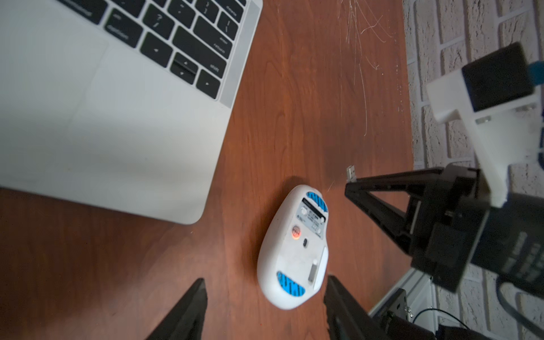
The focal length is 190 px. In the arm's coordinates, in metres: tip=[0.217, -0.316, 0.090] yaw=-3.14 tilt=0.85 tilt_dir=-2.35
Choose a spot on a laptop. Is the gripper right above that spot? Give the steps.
Laptop: at (121, 74)
Going straight down, the gripper lands at: (209, 247)
Gap right in the image: about -0.063 m
Gap up in the image: about 0.111 m
Image right, in the arm's axes = (cos(yaw), sin(yaw)) = (cos(-3.14), sin(-3.14)) = (-1.000, -0.002)
Image up, in the arm's axes = (-sin(yaw), cos(yaw)) = (0.002, -1.000)
Move = gap right * image right + gap up * image up = -0.063 * (-1.000, -0.002) + 0.111 * (0.002, -1.000) = (0.063, -0.111) m
Goal = tip + move = (0.217, -0.316) + (0.063, -0.111) = (0.280, -0.427) m
Distance to move = sqrt(0.063^2 + (-0.111)^2) = 0.128 m
Lined up (within 0.02 m)? 0.128 >= 0.02, so no
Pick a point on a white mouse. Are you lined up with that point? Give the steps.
White mouse: at (293, 254)
Going straight down, the gripper lands at: (209, 247)
Gap right in the image: about 0.066 m
Gap up in the image: about -0.011 m
Image right, in the arm's axes = (cos(yaw), sin(yaw)) = (cos(-3.14), sin(-3.14)) = (-1.000, -0.002)
Image up, in the arm's axes = (-sin(yaw), cos(yaw)) = (0.002, -1.000)
Move = gap right * image right + gap up * image up = 0.066 * (-1.000, -0.002) + (-0.011) * (0.002, -1.000) = (-0.066, 0.011) m
Goal = tip + move = (0.217, -0.316) + (-0.066, 0.011) = (0.151, -0.305) m
Distance to move = sqrt((-0.066)^2 + 0.011^2) = 0.067 m
Lined up (within 0.02 m)? 0.067 >= 0.02, so no
